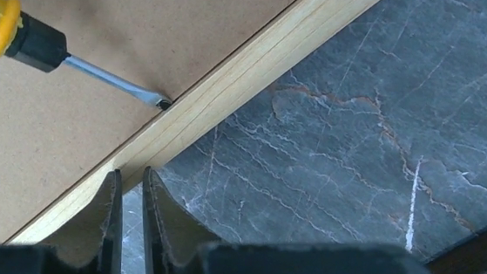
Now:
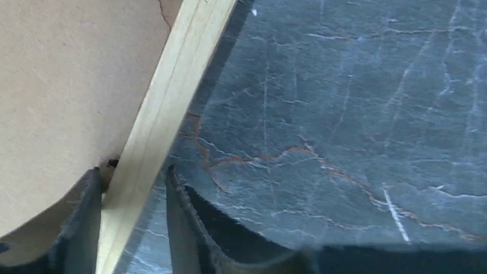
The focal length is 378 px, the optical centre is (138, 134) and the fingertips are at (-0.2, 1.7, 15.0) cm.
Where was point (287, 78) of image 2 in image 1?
[396, 27]
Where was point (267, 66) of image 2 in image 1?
[383, 9]
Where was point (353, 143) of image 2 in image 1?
[417, 111]
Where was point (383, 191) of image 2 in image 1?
[418, 163]
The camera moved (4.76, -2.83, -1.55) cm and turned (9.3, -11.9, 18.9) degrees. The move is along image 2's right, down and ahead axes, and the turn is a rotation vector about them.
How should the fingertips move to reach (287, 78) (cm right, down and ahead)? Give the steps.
In image 1: (396, 27)
Lens distortion: small
Without the rotation = (396, 27) rotated by (-9.3, 11.9, -18.9) degrees = (463, -21)
Shift in x = 463 − 287 = 176 px
Pixels from centre = 463 − 138 = 325 px
Depth = (focal length × move right − pixels from centre × move ahead) / shift = (378 × 4.76 − 325 × (-1.55)) / 176 = (1799.28 − (-503.75)) / 176 = 2303.03 / 176 = 13.1 cm
Right of the camera = (x − centre x) × depth / focal length = (287 − 138) × 13.1 / 378 = 5.2 cm
Down from the camera = (y − centre y) × depth / focal length = (78 − 134) × 13.1 / 378 = -1.9 cm
From the fingertips = (right, down, depth) − fingertips = (5.2, -1.9, 13.1) − (-0.2, 1.7, 15.0) = (5.4, -3.6, -1.9) cm
Would the fingertips close on that exact spot? no
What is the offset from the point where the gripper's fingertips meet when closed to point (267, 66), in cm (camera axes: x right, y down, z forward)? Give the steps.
In image 1: (383, 9)
Lens distortion: small
Without the rotation = (383, 9) rotated by (-9.3, 11.9, -18.9) degrees = (438, -32)
Shift in x = 438 − 267 = 171 px
Pixels from centre = 438 − 138 = 300 px
Depth = (focal length × move right − pixels from centre × move ahead) / shift = (378 × 4.76 − 300 × (-1.55)) / 171 = (1799.28 − (-465)) / 171 = 2264.28 / 171 = 13.2 cm
Right of the camera = (x − centre x) × depth / focal length = (267 − 138) × 13.2 / 378 = 4.5 cm
Down from the camera = (y − centre y) × depth / focal length = (66 − 134) × 13.2 / 378 = -2.4 cm
From the fingertips = (right, down, depth) − fingertips = (4.5, -2.4, 13.2) − (-0.2, 1.7, 15.0) = (4.7, -4.1, -1.8) cm
Would the fingertips close on that exact spot? no
